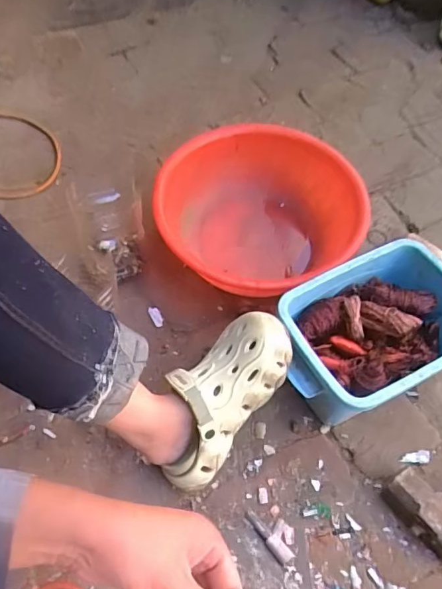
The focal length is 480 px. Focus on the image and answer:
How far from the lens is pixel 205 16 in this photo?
1.36m

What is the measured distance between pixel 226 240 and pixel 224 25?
76.0cm

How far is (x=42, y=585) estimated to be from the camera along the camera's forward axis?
60.3 cm

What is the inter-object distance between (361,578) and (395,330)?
337 millimetres

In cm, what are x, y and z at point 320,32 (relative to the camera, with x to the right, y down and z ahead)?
(25.8, -68.2, 131.7)

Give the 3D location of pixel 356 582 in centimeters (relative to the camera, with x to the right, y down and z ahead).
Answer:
(17.7, 37.8, 61.8)

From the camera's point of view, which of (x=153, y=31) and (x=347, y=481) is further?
(x=153, y=31)

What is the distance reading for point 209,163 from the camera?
92.2cm

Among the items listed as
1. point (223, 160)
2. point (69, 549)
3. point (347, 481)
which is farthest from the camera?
point (223, 160)

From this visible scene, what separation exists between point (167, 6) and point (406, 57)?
2.229ft

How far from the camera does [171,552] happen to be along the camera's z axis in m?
0.29

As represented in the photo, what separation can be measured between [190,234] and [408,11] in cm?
96.1

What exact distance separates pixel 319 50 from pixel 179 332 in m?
0.87

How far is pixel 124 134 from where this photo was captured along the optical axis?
3.551ft

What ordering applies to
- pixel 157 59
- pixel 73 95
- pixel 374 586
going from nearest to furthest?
pixel 374 586 → pixel 73 95 → pixel 157 59

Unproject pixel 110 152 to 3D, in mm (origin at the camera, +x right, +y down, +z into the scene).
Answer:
(-242, -309, 1068)

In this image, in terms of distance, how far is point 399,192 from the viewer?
3.285 feet

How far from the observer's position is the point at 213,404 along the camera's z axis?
61.7 cm

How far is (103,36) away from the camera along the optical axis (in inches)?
49.31

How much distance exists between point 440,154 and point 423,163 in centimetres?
5.1

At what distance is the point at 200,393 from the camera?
23.90 inches

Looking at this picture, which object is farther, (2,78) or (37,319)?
(2,78)
